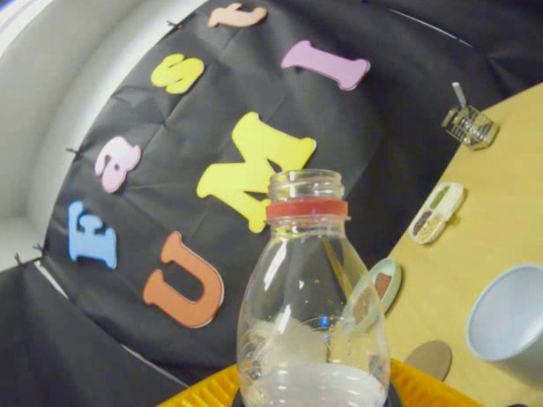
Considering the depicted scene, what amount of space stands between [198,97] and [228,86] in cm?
12.1

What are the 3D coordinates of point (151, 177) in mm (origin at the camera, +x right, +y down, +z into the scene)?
(-450, -125, 1018)

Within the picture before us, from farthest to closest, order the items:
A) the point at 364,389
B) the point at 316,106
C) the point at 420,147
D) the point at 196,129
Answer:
the point at 196,129, the point at 316,106, the point at 420,147, the point at 364,389

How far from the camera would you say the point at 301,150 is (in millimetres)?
863

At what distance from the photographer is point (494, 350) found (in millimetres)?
98

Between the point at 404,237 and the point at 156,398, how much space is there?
1045mm

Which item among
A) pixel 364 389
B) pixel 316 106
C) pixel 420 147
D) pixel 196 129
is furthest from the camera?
pixel 196 129

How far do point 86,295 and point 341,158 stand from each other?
1.214 meters

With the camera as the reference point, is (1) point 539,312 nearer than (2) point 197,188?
Yes

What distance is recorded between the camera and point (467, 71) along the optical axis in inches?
29.13

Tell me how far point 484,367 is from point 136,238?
110.8cm

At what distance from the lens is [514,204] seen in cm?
31.4

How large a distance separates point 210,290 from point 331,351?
899 mm

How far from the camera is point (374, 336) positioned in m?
0.083

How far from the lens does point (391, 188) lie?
0.777 meters

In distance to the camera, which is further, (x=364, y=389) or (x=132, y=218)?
(x=132, y=218)

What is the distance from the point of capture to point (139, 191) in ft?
3.371

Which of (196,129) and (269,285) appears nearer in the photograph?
(269,285)

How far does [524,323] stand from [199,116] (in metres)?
1.069

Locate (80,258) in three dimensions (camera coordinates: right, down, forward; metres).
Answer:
(-0.890, 0.238, 1.099)

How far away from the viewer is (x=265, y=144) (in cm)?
89.8

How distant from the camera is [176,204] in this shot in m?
0.973

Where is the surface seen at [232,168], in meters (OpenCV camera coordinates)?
(-0.127, -0.131, 0.922)
